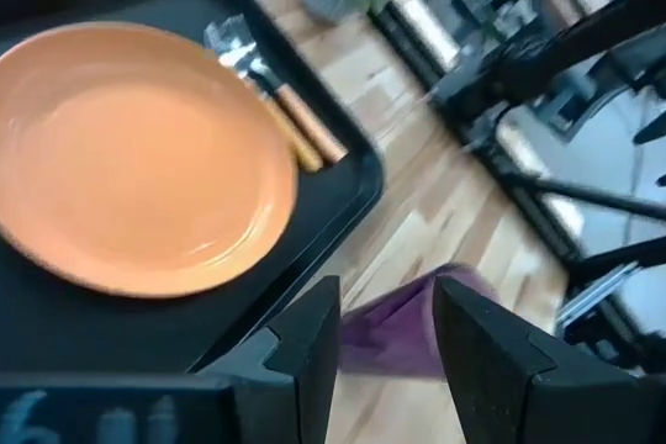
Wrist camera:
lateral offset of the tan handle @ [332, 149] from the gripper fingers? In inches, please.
Left: 1.5 inches.

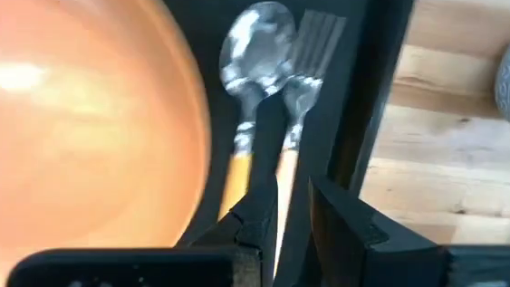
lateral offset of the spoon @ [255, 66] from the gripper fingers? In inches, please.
Left: 0.7 inches.

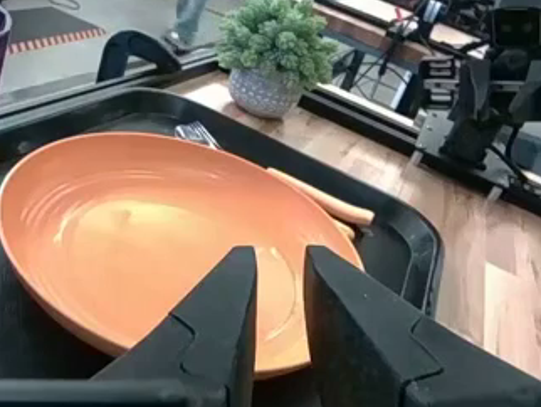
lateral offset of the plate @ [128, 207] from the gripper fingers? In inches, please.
Left: 3.6 inches.

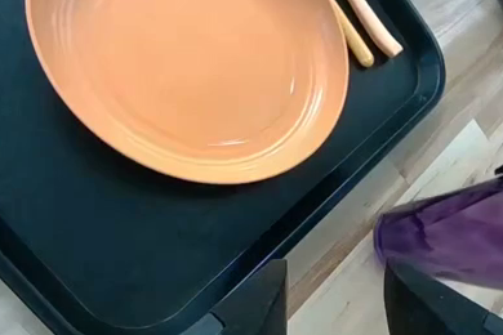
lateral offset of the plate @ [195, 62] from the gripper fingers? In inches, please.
Left: 3.9 inches.

